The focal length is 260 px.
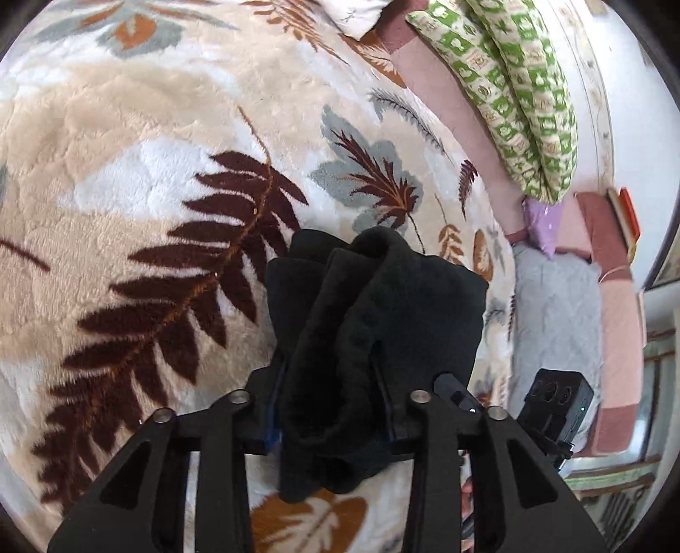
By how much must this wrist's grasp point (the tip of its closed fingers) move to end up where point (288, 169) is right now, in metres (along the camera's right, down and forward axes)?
(-0.022, -0.097, 0.009)

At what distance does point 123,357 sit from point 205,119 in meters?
0.11

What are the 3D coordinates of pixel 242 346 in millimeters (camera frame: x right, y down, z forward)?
(-36, 29, 105)

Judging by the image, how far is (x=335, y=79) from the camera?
0.20 m

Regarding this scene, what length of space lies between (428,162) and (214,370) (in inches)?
13.60

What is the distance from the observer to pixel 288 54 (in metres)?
0.16

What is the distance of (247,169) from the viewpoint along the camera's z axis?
0.12m

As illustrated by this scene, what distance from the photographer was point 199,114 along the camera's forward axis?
9.9cm

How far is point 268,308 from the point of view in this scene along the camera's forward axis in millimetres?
112

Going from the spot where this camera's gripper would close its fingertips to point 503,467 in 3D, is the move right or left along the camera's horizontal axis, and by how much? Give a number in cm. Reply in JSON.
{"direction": "right", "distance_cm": 4.6}

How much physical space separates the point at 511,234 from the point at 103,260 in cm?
89.0

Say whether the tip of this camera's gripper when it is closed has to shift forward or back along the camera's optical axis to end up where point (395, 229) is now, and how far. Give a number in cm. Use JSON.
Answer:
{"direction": "forward", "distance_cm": 8.8}

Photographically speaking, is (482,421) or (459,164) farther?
(459,164)

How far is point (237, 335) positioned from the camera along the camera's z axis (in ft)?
0.34

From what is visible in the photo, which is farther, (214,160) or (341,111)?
(341,111)

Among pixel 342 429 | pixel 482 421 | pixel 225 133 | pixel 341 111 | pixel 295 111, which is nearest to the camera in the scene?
pixel 482 421

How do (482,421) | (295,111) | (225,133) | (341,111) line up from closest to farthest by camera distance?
(482,421) < (225,133) < (295,111) < (341,111)

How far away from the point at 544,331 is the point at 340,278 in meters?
0.75

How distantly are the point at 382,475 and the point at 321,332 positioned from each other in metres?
0.15

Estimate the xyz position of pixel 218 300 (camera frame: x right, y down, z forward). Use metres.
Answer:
(-0.045, 0.009, 0.101)

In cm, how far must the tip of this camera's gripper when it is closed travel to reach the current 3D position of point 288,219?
6.9

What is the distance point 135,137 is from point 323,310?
0.362 feet

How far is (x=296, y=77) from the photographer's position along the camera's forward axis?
15.8 centimetres

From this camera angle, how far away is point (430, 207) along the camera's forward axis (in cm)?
28.4

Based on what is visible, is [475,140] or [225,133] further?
[475,140]

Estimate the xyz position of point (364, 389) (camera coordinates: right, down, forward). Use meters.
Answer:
(0.014, 0.042, 0.093)

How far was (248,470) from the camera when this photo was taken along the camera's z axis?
92mm
